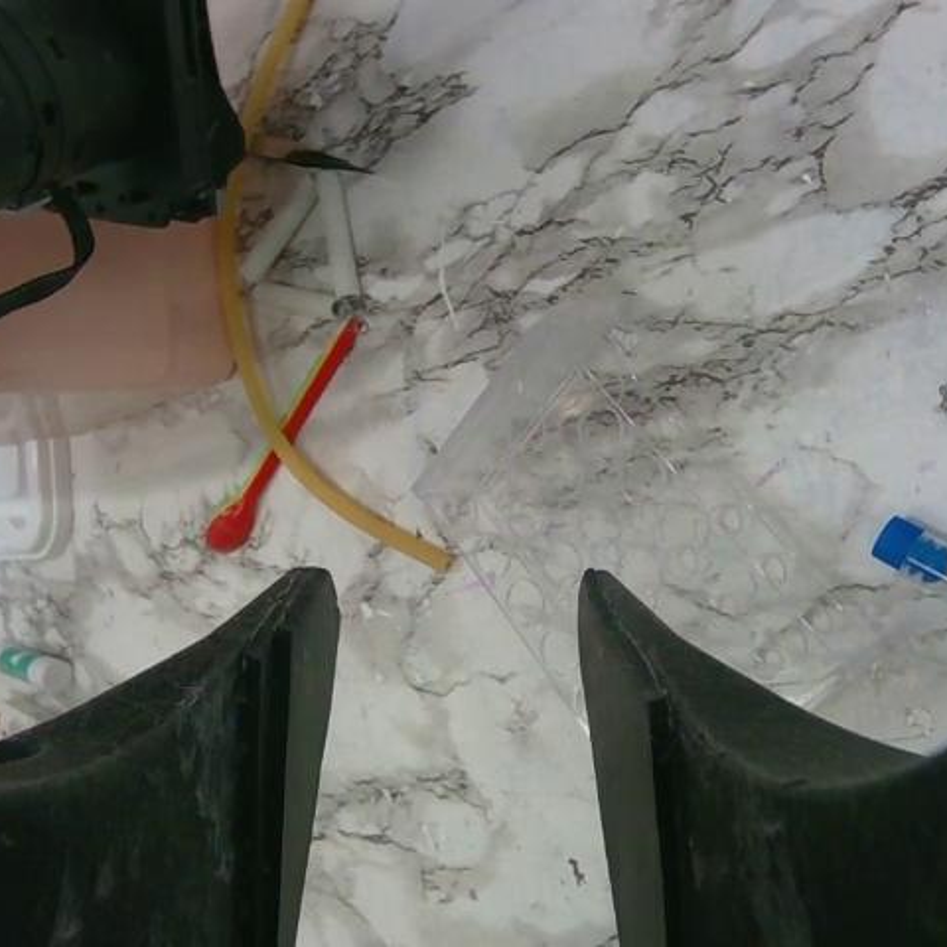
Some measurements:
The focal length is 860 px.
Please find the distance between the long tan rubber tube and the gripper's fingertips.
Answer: Around 18.7 centimetres, I'd say.
